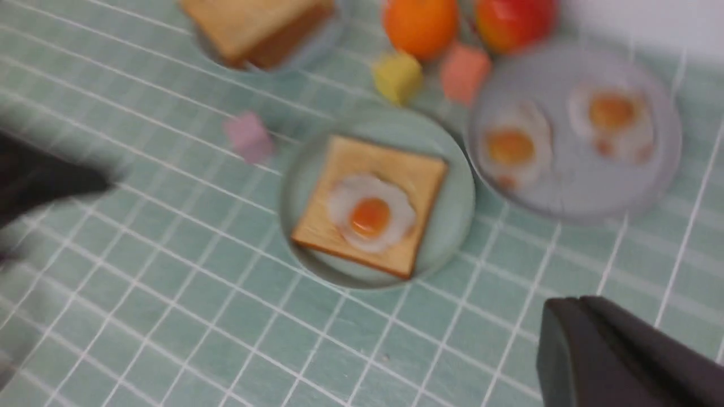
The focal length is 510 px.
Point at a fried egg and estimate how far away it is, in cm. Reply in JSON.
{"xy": [370, 211], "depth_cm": 46.1}
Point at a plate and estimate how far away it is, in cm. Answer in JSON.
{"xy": [594, 190], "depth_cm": 45.9}
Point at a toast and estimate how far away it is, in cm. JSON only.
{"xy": [416, 171], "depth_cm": 47.7}
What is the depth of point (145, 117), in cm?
58.3
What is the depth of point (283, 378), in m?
0.441
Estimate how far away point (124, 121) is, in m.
0.585
